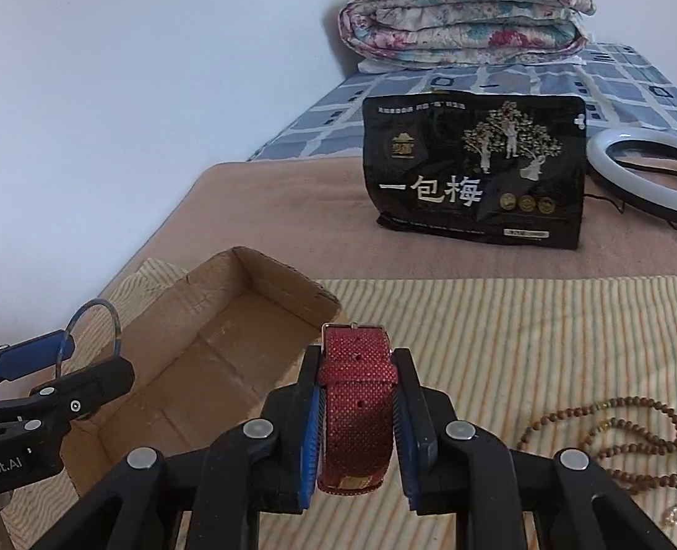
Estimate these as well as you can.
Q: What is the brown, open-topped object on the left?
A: A cardboard box
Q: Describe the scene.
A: A gripper holds a red textured strap above a striped cloth, with an open cardboard box to the left and brown beads to the right. Behind them, a black packet with Chinese writing stands on a pinkish cover beside a white ring-shaped object. A folded floral quilt lies at the back on blue patterned bedding, and part of another gripper holding a thin ring shows at the left edge.
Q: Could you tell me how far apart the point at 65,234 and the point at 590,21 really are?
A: Approx. 169.7 centimeters.
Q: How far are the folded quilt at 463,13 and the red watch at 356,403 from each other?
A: Approx. 109.7 centimeters.
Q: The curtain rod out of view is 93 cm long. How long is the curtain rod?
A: The curtain rod is 93 cm long.
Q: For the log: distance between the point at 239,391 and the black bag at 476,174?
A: Approx. 30.4 centimeters.
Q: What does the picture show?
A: A gripper is holding a red strap over striped fabric, with a cardboard box, a black packet, beads and a folded floral quilt around it.
